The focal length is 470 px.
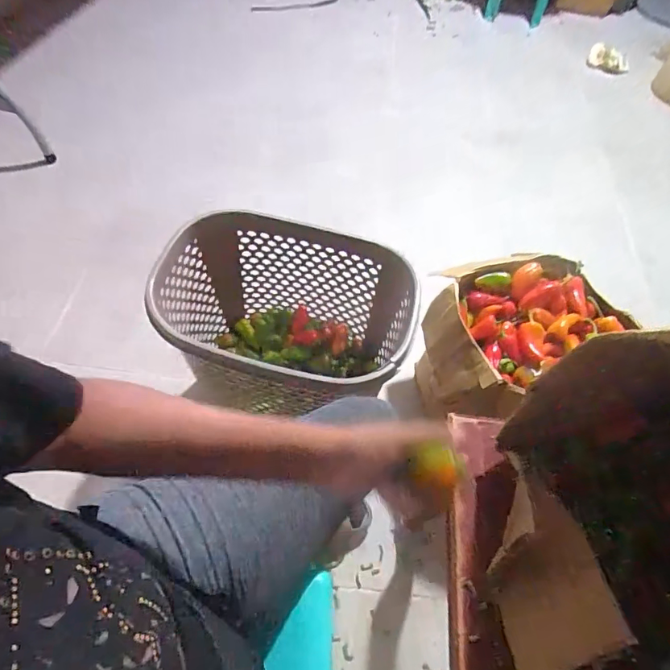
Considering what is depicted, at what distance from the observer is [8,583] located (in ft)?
0.64

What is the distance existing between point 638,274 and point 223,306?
150.0 centimetres

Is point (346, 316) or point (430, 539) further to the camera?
point (346, 316)

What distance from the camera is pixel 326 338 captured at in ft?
3.32

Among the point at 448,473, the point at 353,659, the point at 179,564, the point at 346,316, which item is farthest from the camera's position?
the point at 346,316

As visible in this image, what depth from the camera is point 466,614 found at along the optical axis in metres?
0.53

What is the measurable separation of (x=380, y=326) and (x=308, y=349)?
0.556ft

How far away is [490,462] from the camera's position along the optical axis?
0.62 meters

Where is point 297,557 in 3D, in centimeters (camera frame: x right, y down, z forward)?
(-3.9, 23.1, 48.5)

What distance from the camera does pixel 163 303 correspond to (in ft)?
2.68

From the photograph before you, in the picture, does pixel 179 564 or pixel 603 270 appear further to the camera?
pixel 603 270

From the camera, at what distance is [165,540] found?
1.472ft

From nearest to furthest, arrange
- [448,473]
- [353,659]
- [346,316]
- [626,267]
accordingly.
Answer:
[448,473]
[353,659]
[346,316]
[626,267]

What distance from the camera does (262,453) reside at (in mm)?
382

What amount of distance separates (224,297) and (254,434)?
75.0 cm

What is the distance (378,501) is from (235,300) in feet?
1.78

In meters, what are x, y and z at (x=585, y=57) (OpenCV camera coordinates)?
(1.249, -1.386, 2.331)

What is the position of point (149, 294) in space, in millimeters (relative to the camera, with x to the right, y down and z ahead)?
(-305, -67, 766)

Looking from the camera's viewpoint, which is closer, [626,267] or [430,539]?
[430,539]

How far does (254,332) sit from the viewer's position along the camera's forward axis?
41.43 inches

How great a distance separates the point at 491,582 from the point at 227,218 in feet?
2.40

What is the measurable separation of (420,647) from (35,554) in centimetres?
86.2

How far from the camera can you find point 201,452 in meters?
0.38
